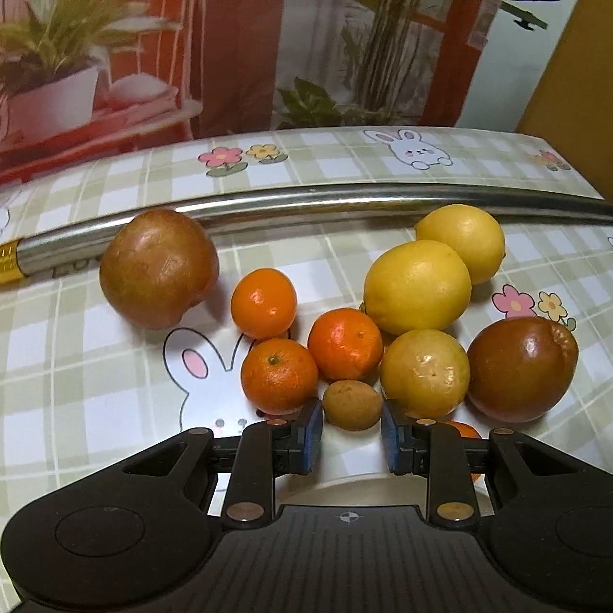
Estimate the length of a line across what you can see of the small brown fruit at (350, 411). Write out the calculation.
Actual size ≈ 2.4 cm
Opposite edges: (347, 431), (356, 381)
Size in the image = √((356 − 347)² + (431 − 381)²) = 51 px
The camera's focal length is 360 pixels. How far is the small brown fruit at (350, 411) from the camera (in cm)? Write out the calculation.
Distance = focal length × actual size / size in the image = 360 × 2.4 / 51 = 16.9 cm
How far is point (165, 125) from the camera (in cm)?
41.8
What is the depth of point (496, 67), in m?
0.770
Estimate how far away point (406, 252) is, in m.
0.191
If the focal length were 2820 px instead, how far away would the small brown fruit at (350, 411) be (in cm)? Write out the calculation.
Distance = focal length × actual size / size in the image = 2820 × 2.4 / 51 = 132.7 cm
